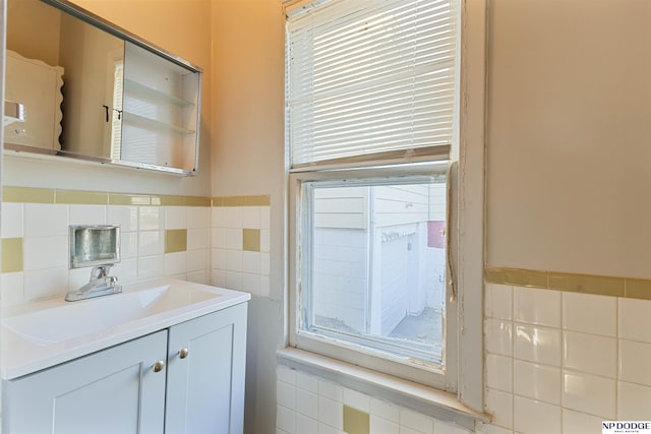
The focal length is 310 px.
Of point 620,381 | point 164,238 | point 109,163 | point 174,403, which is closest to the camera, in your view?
point 620,381

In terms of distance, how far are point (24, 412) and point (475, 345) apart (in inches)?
44.3

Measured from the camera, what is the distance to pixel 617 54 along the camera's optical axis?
0.78 meters

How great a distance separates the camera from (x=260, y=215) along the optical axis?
1.44 meters

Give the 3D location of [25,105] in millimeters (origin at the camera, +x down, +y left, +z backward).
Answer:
(-343, 919, -959)

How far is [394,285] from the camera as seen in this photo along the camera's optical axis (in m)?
1.18

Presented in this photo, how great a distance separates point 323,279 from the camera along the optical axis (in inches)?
52.9

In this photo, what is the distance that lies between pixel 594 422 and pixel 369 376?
2.04ft

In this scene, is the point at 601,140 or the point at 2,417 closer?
the point at 2,417

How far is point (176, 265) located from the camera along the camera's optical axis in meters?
1.46

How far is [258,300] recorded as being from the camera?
1438 mm

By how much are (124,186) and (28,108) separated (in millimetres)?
385

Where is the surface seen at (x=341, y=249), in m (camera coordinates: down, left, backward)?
(0.14, -0.07, -1.30)

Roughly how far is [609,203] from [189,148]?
1.52 metres

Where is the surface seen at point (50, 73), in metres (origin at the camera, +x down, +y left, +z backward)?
(-0.46, 0.89, -1.01)

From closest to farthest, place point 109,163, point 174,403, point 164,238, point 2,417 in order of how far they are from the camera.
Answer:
point 2,417 < point 174,403 < point 109,163 < point 164,238

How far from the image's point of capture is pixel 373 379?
43.5 inches

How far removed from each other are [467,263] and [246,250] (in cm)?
97

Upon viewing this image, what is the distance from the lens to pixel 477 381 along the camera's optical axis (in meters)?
0.93

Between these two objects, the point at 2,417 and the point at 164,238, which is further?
the point at 164,238

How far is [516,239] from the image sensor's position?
89 cm

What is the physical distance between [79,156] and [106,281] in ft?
1.47

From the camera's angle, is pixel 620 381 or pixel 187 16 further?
pixel 187 16
